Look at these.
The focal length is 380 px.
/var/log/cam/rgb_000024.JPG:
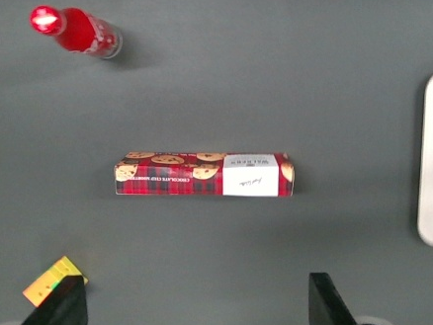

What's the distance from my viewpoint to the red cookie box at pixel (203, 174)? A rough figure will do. 49 centimeters
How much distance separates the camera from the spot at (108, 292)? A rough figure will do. 63 centimeters
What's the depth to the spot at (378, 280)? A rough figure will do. 60 centimeters
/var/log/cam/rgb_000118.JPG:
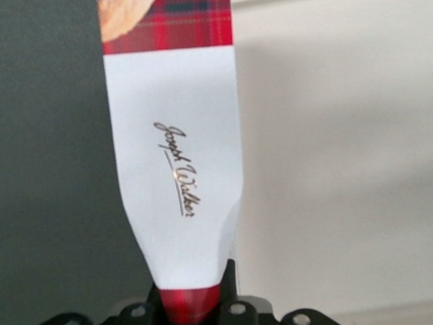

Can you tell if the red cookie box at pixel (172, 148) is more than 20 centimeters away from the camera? nope
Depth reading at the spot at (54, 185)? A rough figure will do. 29 centimeters
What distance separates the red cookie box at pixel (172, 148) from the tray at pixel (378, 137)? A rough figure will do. 21 centimeters
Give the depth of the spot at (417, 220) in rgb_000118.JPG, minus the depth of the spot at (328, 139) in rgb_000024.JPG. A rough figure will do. -28 centimeters
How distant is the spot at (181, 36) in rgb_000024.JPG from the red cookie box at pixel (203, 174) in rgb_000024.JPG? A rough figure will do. 20 centimeters
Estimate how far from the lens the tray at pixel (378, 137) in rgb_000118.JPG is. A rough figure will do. 27 centimeters
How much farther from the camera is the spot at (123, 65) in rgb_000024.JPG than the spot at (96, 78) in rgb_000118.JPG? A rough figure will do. 28 centimeters
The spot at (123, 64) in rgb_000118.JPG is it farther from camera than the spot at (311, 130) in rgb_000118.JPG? nope
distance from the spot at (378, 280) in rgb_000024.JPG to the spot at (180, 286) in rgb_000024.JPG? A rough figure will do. 31 centimeters
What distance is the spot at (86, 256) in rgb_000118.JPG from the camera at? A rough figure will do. 31 centimeters
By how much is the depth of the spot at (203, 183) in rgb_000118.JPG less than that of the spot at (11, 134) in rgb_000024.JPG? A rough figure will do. 47 centimeters
